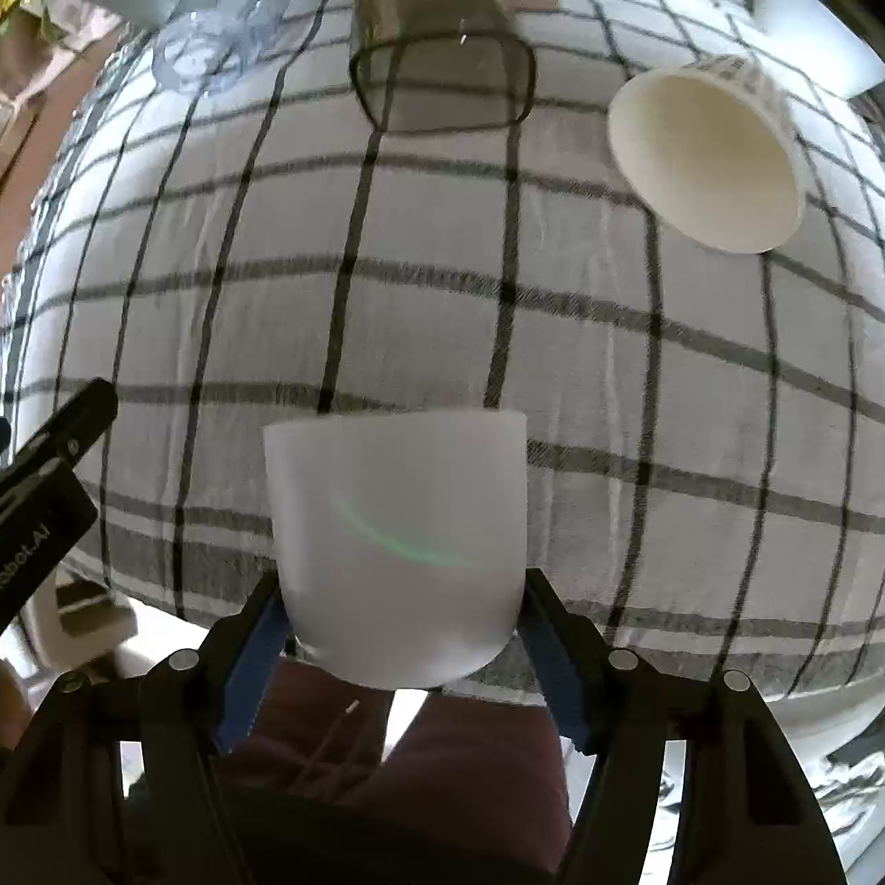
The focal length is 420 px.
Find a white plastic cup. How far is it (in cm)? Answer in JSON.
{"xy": [401, 517], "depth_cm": 8.5}
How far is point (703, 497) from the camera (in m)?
0.12
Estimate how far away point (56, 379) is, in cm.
18.5
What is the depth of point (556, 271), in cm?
13.2
